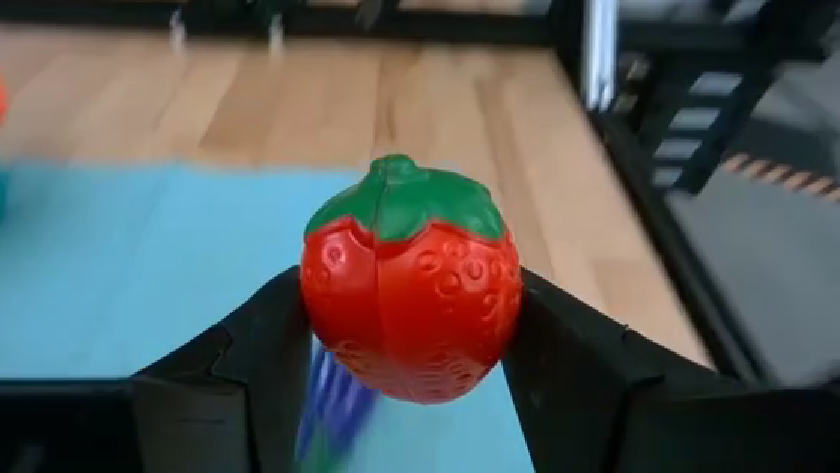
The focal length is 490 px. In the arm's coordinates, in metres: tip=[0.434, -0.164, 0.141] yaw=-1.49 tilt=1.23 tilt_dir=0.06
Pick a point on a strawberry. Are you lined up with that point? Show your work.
Strawberry: at (410, 280)
Going straight down, the gripper lands at: (407, 292)
Error right in the image ≈ -0.004 m
Error up in the image ≈ -0.020 m (measured parallel to the ground, though from here the point appears above the landing spot)
Image right, in the arm's axes = (cos(yaw), sin(yaw)) = (cos(-1.49), sin(-1.49)) = (0.081, -0.997)
Image up, in the arm's axes = (-sin(yaw), cos(yaw)) = (0.997, 0.081)
Move = error right × image right + error up × image up = -0.004 × (0.081, -0.997) + (-0.020) × (0.997, 0.081) = (-0.020, 0.002) m
Goal = tip + move = (0.434, -0.164) + (-0.020, 0.002) = (0.414, -0.162) m
Length of the move = √((-0.020)² + 0.002²) = 0.02010 m
Lined up (within 0.02 m)? 0.02010 ≥ 0.02, so no
